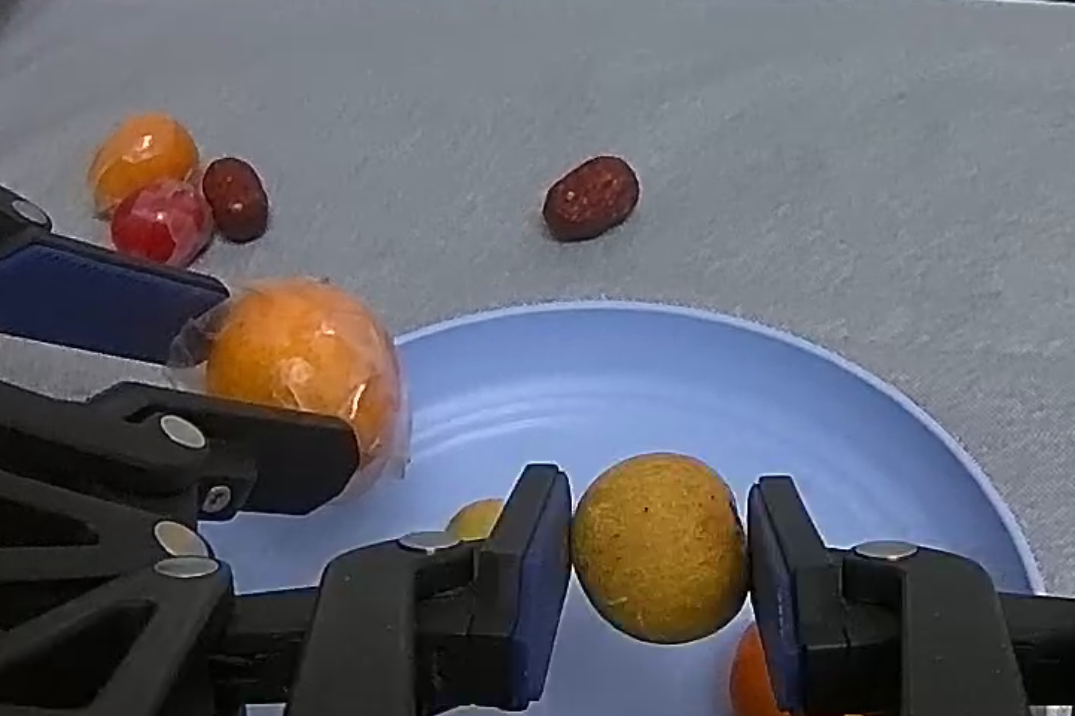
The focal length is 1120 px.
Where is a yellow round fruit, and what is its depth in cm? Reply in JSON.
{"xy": [657, 539], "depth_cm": 13.6}
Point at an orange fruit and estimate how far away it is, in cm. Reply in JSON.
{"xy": [145, 149], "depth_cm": 36.4}
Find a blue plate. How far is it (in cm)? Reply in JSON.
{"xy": [582, 384], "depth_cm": 29.3}
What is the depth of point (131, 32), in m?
0.481
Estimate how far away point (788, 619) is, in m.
0.103
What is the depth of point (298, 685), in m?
0.073
